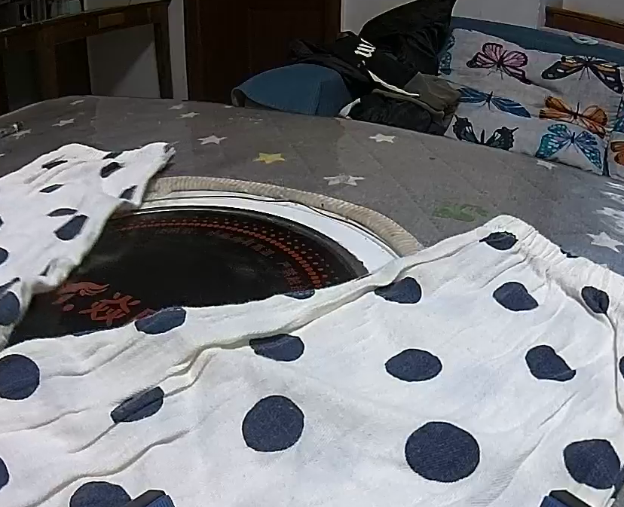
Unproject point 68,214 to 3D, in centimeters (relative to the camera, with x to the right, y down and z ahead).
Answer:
(-15.8, -3.1, 34.3)

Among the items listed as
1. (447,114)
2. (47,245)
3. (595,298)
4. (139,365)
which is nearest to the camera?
(139,365)

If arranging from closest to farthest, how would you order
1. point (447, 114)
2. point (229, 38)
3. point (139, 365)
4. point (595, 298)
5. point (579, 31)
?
point (139, 365) → point (595, 298) → point (447, 114) → point (579, 31) → point (229, 38)

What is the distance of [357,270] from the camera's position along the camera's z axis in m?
0.28

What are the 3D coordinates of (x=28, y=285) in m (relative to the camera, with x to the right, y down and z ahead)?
(-0.145, 0.010, 0.262)

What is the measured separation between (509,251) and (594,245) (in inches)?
3.17

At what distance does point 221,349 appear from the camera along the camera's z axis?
0.21m

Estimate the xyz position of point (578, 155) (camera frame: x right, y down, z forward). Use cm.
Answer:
(74.3, -30.6, 146.3)

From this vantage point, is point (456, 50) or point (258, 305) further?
point (456, 50)

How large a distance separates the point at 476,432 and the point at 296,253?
0.16m

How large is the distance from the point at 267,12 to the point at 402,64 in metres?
1.22

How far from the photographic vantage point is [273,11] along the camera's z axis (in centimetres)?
254.2

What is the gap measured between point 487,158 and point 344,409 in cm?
32.3

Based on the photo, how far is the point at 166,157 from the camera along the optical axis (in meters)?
0.41

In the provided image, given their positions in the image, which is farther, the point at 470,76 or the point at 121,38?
the point at 121,38

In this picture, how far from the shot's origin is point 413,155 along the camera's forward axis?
44.3cm

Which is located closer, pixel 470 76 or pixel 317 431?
pixel 317 431

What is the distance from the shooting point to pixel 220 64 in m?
2.78

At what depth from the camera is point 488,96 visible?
168.1 centimetres

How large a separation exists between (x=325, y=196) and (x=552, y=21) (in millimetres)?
2047

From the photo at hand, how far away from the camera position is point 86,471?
158 mm

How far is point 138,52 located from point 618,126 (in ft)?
7.88

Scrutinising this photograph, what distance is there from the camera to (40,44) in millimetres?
2156
